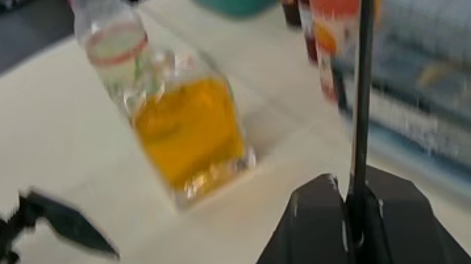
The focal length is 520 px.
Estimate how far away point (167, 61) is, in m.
0.421
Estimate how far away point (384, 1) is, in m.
0.435
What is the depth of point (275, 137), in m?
0.527
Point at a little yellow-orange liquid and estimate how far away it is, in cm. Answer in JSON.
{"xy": [186, 126], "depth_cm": 42.9}
